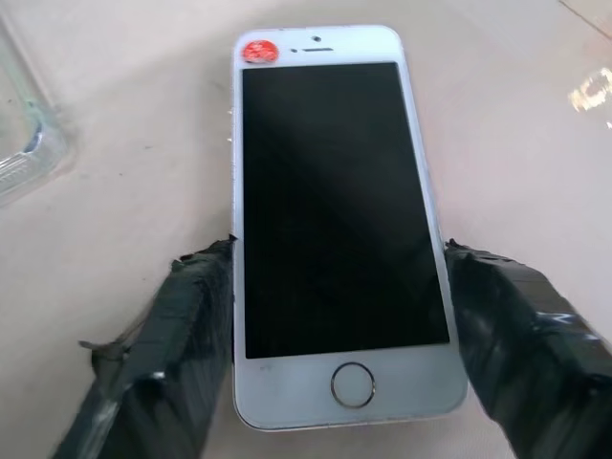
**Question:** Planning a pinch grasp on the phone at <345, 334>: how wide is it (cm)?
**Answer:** It's about 5.3 cm across.

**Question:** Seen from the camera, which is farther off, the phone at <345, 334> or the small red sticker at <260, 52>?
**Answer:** The small red sticker is further away.

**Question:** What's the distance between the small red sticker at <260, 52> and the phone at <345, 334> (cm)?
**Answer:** Looks like 9.3 cm.

